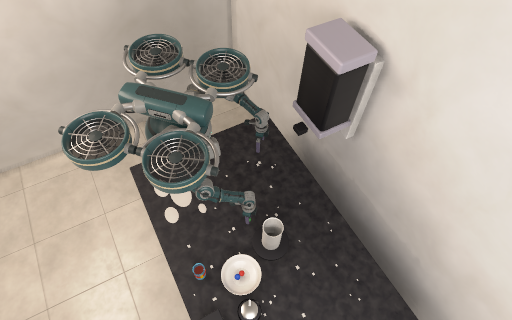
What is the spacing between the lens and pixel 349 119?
1.763 m

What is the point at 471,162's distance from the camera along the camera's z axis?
127.0 centimetres

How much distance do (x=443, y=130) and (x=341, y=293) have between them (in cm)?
87.0

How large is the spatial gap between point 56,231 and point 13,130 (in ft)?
2.666

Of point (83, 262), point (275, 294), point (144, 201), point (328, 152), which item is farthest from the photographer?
point (83, 262)

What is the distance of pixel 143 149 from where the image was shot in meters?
1.260

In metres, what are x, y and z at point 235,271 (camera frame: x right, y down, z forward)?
(-0.100, 0.542, 1.684)

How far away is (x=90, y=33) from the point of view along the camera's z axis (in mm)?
2301

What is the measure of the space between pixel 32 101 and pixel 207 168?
193.6 cm

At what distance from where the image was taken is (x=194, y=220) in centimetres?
183.5

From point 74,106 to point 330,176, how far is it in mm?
1991

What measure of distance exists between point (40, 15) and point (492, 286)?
8.931 feet

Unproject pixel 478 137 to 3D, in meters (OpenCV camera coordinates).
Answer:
(0.773, -0.078, 1.204)

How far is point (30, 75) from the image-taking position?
2.315 meters

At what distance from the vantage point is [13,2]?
77.02 inches

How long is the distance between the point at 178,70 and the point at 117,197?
1.552 metres

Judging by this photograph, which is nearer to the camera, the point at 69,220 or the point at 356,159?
the point at 356,159

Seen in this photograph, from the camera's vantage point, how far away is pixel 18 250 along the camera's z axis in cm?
244.6

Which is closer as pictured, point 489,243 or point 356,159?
point 489,243

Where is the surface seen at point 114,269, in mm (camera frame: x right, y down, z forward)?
(-975, 755, 2390)

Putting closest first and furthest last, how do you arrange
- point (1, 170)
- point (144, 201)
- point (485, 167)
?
1. point (485, 167)
2. point (144, 201)
3. point (1, 170)

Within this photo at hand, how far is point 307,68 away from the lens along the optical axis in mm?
1588

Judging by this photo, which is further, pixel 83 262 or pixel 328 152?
pixel 83 262
